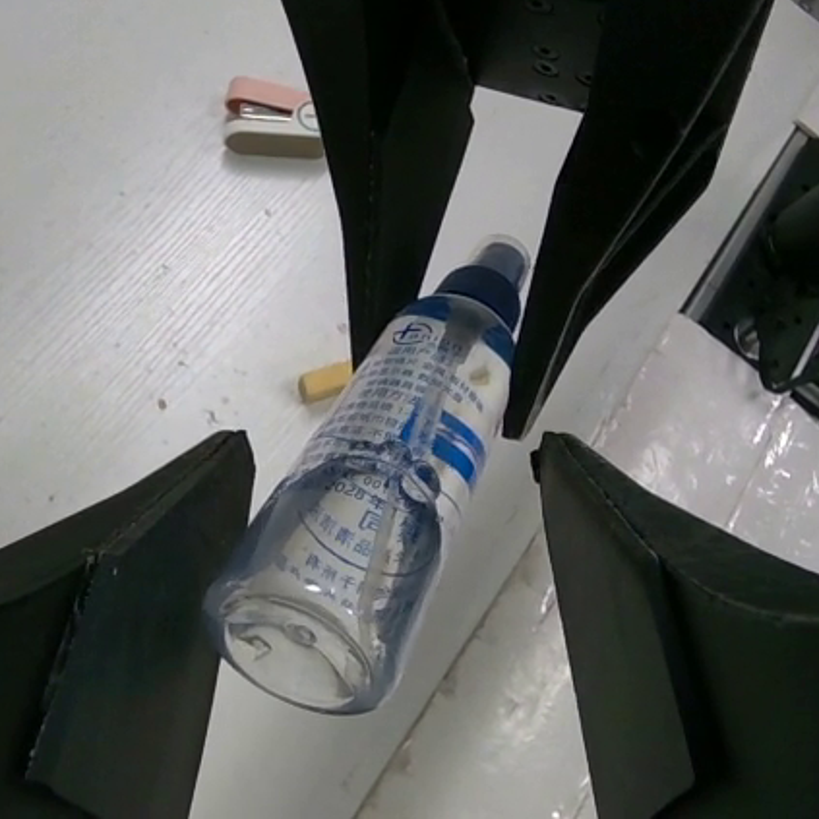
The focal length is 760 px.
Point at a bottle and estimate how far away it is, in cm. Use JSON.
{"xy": [316, 601], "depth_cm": 10.3}
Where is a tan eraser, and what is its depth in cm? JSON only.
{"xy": [326, 382], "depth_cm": 40.8}
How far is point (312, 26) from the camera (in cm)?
12.8
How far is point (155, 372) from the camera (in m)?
0.406
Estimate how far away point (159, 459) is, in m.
0.394
